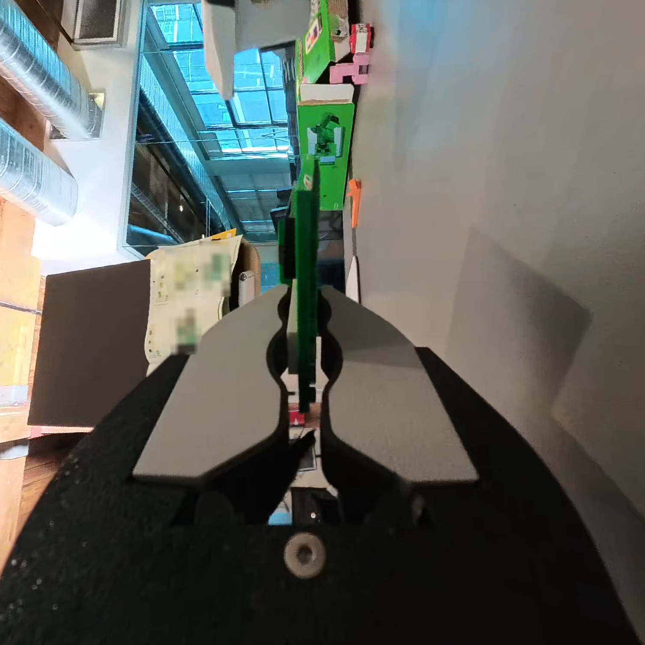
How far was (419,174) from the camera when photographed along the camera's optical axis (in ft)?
0.645

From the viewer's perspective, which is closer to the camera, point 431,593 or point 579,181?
point 431,593

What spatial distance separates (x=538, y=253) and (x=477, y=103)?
0.068 m

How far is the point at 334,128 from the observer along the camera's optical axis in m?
0.478

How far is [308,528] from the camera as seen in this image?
53mm

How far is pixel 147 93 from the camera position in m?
3.850

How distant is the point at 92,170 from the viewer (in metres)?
2.894

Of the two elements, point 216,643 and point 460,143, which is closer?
point 216,643

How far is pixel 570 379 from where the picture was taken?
8.7cm

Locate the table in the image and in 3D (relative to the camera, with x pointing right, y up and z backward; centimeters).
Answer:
(558, 124), at (5.7, 4.8, -8.7)

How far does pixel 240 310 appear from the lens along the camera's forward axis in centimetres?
10.8

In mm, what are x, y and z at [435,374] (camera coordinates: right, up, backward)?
(28, -13, -89)

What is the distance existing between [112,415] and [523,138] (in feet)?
0.422

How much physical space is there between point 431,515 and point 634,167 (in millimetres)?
74

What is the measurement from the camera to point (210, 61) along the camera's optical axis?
19.7 centimetres

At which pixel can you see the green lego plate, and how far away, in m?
(306, 258), 0.084 m

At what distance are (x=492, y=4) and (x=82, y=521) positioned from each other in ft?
0.580

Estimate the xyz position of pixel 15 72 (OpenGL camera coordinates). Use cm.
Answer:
(-216.4, 174.7, -224.7)

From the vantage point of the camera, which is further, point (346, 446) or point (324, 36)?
point (324, 36)
